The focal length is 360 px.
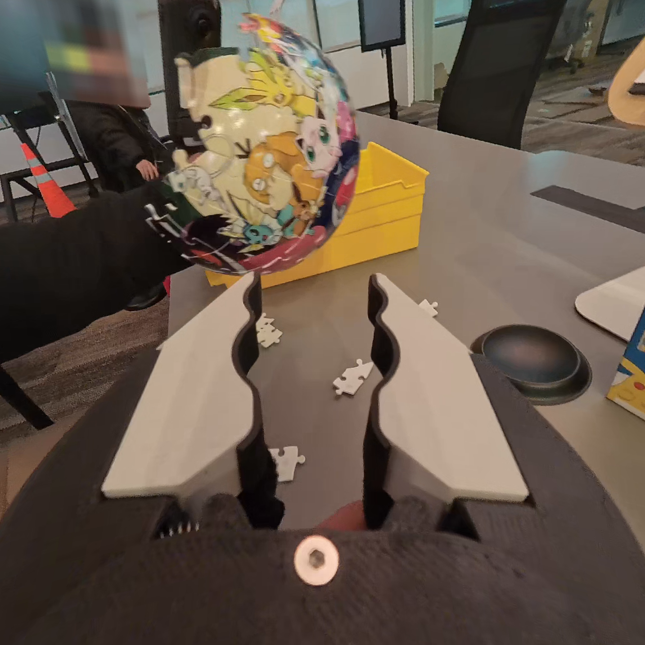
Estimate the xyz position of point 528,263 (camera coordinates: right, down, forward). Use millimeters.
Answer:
(242, -70, 430)

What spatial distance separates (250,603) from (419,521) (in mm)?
28

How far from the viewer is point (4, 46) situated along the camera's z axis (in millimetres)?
2467

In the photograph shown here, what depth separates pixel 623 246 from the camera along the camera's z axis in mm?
424

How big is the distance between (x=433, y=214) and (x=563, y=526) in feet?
1.885

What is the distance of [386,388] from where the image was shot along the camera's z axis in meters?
0.083

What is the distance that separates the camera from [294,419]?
0.311m

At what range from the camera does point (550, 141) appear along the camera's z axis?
277.6 cm

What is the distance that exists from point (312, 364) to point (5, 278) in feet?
0.868

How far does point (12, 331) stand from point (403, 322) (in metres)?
0.337

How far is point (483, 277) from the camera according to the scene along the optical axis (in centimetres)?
42.4

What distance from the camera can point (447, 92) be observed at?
1333 mm

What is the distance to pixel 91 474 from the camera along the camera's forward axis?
0.064 meters

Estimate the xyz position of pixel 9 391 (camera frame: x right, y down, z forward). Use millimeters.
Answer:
(-573, 125, 656)

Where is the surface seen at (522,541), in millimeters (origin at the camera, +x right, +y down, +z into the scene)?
(31, 33, 57)

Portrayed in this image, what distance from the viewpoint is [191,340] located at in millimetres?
95

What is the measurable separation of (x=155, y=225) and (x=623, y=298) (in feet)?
1.347
